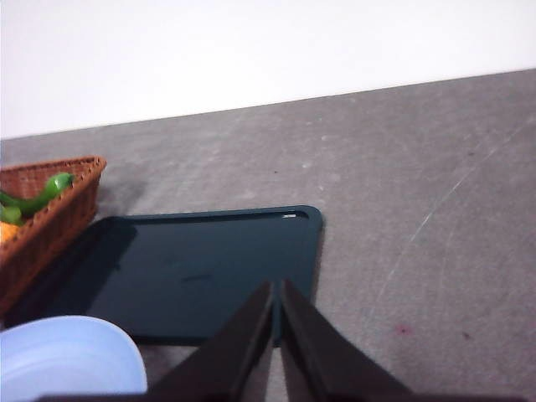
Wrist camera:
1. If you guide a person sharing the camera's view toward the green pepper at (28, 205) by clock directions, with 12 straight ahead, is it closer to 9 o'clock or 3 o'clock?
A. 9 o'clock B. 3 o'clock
A. 9 o'clock
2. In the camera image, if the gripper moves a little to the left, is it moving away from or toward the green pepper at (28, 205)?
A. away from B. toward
B. toward
